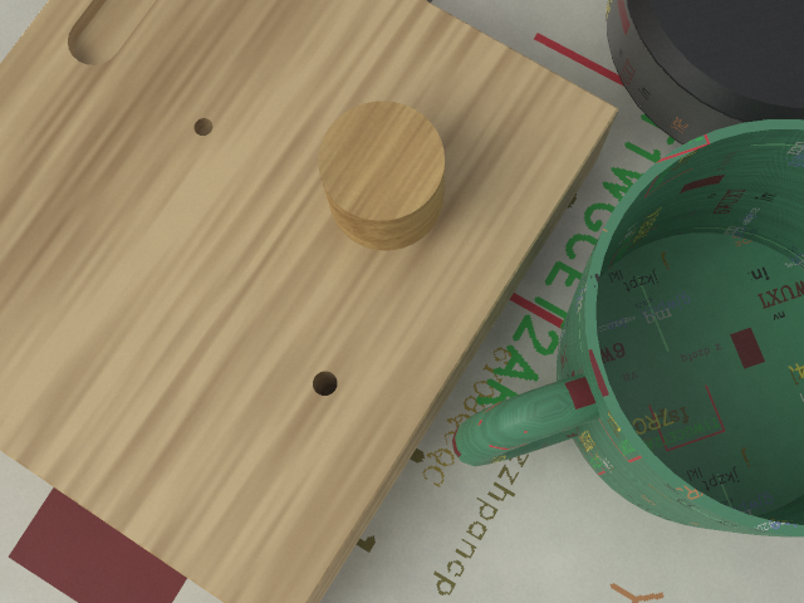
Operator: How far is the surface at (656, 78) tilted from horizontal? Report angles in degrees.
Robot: 90
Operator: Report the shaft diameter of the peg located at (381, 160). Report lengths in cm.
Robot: 2.7
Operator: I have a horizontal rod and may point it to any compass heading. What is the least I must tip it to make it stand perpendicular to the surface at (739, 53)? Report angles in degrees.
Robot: 90
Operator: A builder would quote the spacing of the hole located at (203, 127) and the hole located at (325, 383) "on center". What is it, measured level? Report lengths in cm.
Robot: 7.0
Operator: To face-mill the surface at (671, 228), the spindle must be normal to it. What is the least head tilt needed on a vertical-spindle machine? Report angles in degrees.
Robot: 87
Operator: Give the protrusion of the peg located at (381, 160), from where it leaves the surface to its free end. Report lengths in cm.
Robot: 2.4
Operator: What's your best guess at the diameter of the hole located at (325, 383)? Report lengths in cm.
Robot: 0.6
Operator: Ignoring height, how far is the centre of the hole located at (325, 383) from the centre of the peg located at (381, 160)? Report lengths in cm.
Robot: 4.7
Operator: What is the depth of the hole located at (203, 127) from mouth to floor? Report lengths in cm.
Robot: 0.5
